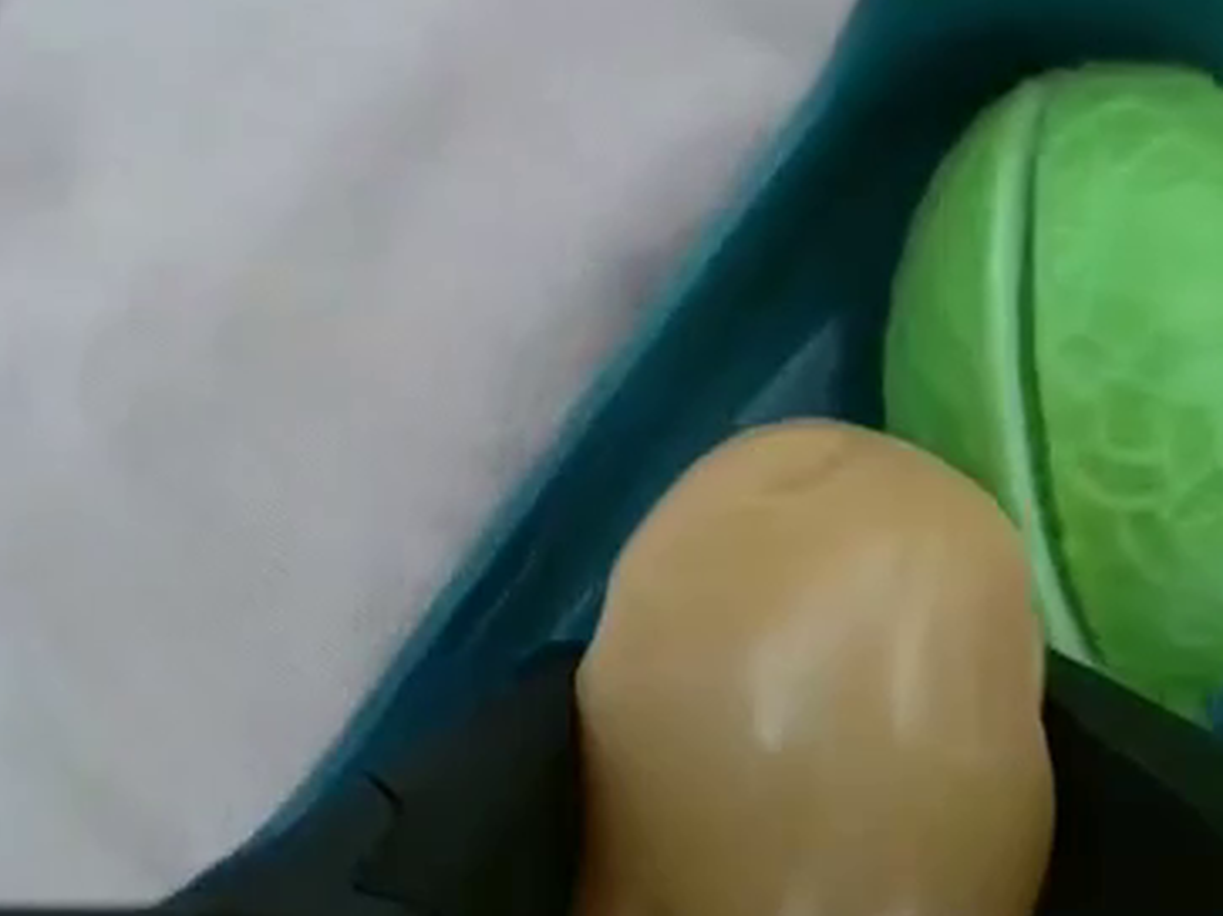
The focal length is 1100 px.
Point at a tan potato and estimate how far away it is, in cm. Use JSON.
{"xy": [810, 769], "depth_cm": 7.4}
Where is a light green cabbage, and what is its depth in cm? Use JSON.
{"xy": [1147, 375], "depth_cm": 10.2}
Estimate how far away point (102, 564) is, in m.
0.133
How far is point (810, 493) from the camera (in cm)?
8.0
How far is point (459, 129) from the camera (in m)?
0.133
